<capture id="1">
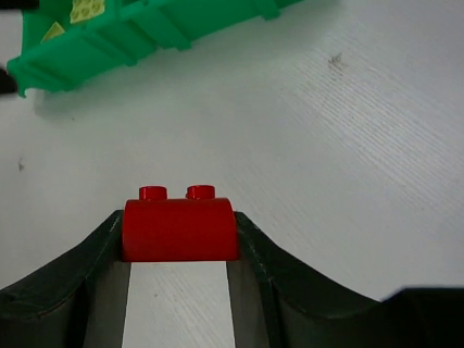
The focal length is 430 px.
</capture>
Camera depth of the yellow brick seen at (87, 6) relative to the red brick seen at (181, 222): farther.
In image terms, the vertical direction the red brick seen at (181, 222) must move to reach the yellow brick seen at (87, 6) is up.
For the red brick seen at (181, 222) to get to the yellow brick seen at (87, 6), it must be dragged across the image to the left.
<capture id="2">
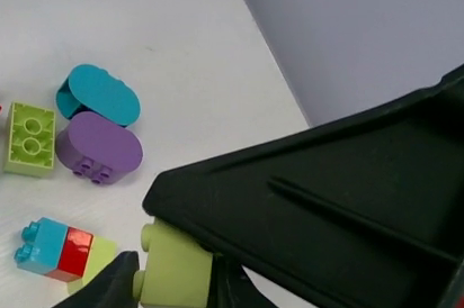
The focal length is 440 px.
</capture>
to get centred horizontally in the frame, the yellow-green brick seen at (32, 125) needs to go right.
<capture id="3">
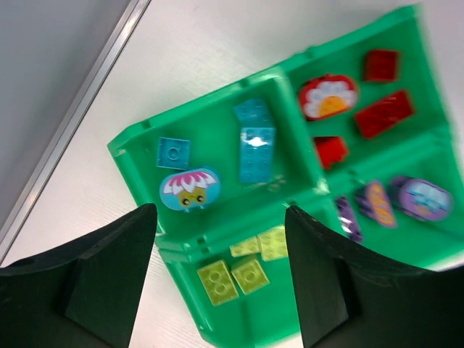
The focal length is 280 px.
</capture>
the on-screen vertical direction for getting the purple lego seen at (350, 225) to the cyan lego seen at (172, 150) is up
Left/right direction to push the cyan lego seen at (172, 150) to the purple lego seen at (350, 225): right.
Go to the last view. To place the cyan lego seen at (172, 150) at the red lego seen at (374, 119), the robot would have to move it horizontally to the right in the image.
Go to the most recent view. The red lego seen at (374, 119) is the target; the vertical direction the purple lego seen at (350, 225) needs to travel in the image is up.
